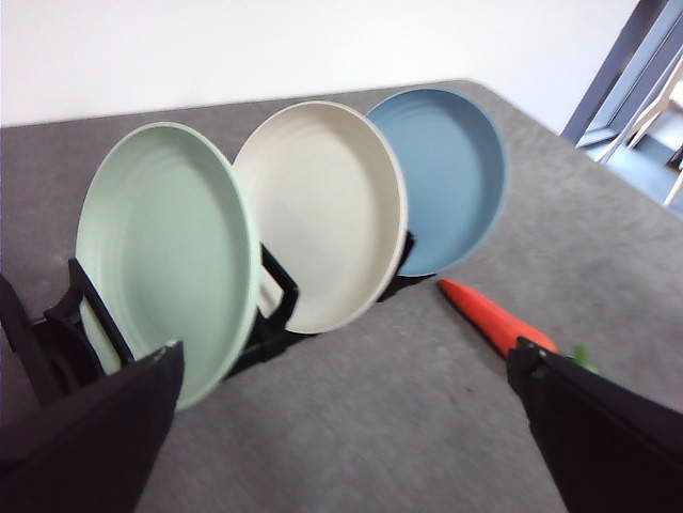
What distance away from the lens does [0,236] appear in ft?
1.511

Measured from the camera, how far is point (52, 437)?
8.2cm

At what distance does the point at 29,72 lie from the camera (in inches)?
21.58

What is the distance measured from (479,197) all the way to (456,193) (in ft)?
0.085

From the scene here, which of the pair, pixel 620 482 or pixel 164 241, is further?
pixel 164 241

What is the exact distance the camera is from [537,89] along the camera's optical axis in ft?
4.207

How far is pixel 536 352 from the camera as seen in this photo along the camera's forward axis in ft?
0.392

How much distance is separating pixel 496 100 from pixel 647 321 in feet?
1.880

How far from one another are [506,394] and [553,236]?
0.307 metres

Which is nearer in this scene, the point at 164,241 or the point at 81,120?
the point at 164,241

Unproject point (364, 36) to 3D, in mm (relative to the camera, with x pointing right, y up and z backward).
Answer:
(25, 367, -811)

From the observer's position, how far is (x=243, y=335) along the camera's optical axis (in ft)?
0.991

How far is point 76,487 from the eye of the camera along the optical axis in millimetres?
87

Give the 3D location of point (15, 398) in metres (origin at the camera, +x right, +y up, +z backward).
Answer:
(-0.247, -0.104, -0.358)

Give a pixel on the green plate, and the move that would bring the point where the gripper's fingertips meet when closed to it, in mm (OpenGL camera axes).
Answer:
(165, 251), offset (-143, 31, -247)

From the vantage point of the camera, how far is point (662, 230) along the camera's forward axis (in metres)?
0.781

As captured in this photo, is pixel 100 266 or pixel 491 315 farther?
pixel 491 315

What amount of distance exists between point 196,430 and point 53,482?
315 millimetres
